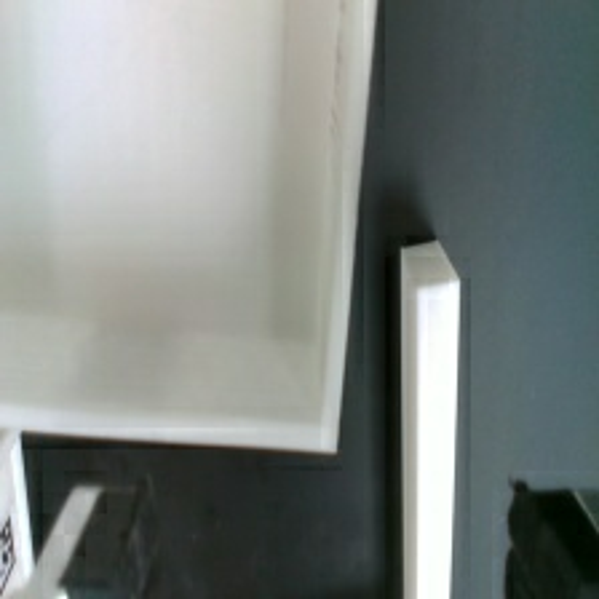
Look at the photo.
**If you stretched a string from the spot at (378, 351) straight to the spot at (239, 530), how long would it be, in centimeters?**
11.1 cm

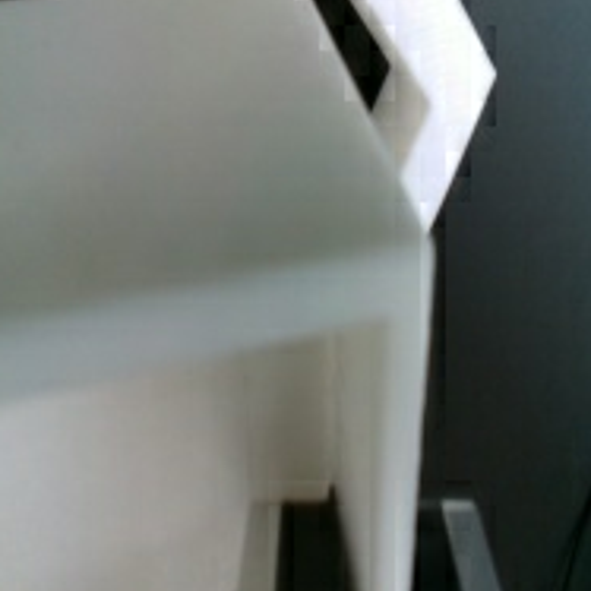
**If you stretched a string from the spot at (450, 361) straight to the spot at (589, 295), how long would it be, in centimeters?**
8.9 cm

